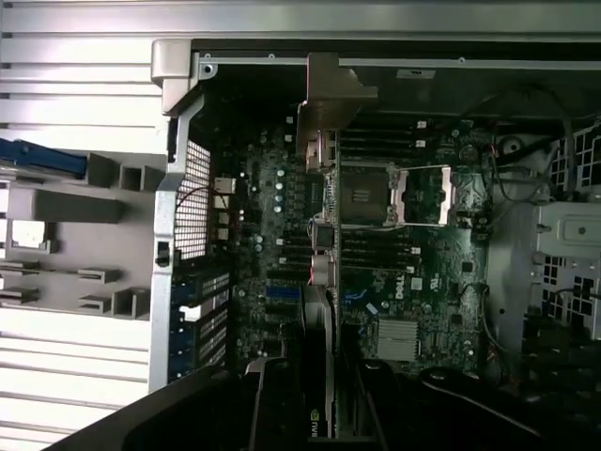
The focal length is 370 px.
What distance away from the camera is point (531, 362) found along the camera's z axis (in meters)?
0.342

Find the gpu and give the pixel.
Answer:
[320, 282]

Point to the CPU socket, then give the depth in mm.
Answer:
(362,192), 415 mm

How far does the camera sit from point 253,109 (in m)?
0.426

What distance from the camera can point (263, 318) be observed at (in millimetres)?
431

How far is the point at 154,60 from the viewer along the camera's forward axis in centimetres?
28.9

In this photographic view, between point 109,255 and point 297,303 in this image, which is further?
point 109,255

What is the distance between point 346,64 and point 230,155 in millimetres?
200

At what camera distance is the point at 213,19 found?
17.79 inches

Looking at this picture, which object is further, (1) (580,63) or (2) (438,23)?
(2) (438,23)

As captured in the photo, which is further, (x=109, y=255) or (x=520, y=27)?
(x=109, y=255)

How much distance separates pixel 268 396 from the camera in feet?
0.293

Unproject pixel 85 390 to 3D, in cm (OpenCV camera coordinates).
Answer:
(-27.8, 20.8, 47.5)

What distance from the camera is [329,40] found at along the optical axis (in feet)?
0.889

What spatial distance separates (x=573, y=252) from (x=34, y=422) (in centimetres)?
65.9

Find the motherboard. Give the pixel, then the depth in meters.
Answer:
(422,272), 0.410 meters

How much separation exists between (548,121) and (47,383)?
2.264ft

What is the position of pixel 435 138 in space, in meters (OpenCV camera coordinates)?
(0.150, -0.101, 0.406)

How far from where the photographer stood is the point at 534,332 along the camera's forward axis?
345 millimetres

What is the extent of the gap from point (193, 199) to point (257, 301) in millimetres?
145
